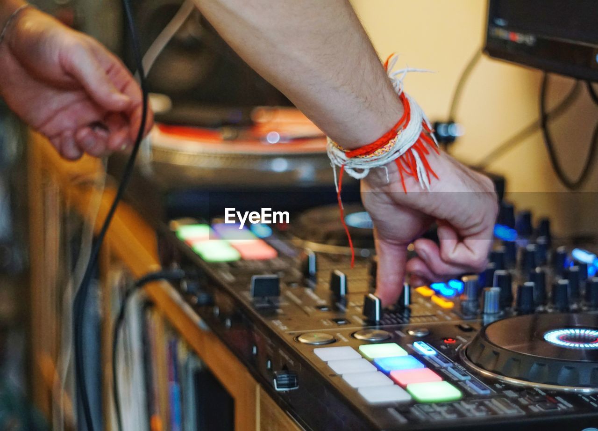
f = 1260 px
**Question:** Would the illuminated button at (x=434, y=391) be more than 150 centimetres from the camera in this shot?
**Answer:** Nope

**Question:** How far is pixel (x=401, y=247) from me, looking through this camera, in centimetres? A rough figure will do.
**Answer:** 85 centimetres

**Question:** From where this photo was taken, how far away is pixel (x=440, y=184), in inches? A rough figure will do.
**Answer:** 32 inches

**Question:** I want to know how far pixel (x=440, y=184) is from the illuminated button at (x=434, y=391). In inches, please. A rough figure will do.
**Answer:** 7 inches

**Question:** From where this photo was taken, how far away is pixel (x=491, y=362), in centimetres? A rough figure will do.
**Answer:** 71 centimetres

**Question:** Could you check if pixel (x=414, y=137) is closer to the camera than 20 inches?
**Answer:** Nope

